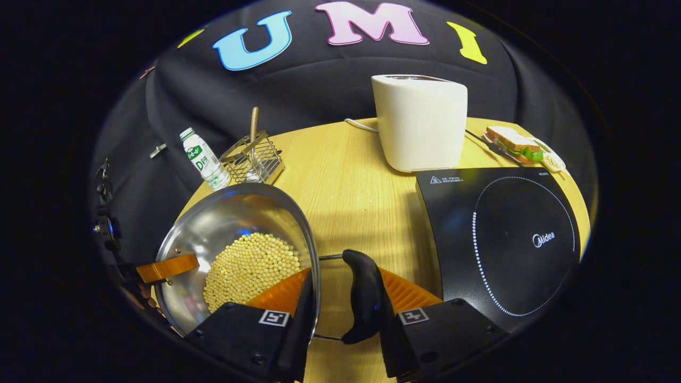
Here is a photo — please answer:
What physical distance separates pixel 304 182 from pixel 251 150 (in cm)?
12.2

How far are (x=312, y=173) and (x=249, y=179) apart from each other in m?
0.127

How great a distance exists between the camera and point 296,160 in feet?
1.196

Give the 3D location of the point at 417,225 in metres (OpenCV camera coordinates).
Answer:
(0.091, 0.041, 0.189)

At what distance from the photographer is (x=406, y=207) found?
21.2 cm

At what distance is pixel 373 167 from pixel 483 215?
0.202 meters

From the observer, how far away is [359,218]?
217 millimetres

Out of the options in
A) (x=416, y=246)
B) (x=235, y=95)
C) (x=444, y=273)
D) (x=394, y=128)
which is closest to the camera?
(x=444, y=273)

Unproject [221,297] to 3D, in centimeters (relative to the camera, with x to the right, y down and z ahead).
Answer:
(-15.7, 15.0, 13.9)

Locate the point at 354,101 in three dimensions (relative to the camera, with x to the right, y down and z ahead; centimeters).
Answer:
(4.5, -37.7, 51.6)

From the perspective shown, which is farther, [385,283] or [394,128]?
[394,128]

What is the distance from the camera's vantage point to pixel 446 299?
84mm

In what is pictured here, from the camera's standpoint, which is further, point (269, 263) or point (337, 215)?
point (337, 215)

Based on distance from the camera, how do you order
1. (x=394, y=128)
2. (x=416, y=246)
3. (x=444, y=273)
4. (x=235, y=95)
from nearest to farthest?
(x=444, y=273)
(x=416, y=246)
(x=394, y=128)
(x=235, y=95)

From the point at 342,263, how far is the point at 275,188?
117mm

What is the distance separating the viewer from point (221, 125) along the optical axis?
1.683ft

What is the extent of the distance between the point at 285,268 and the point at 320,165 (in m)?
0.227

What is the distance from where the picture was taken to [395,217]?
206mm

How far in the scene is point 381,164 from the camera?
0.290 metres

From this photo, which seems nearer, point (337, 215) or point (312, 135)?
point (337, 215)

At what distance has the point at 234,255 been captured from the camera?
0.631ft

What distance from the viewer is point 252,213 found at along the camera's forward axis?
20.3 centimetres

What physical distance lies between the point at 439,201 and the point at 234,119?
0.729 m
